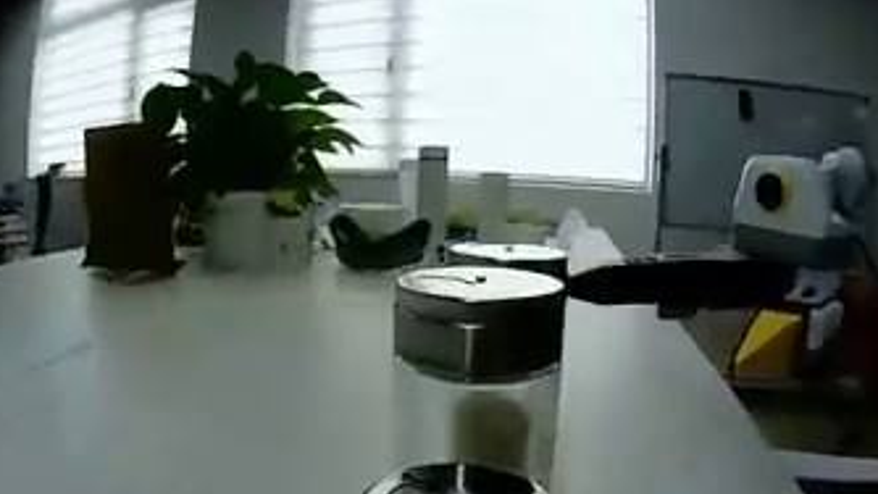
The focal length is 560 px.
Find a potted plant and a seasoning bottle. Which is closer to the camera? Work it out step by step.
Potted plant: at (253, 130), depth ≈ 81.9 cm
Seasoning bottle: at (477, 332), depth ≈ 15.6 cm
Depths: 15.6 < 81.9
Answer: seasoning bottle
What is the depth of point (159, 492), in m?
0.235
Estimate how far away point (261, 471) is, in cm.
27.2
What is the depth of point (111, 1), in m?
2.723
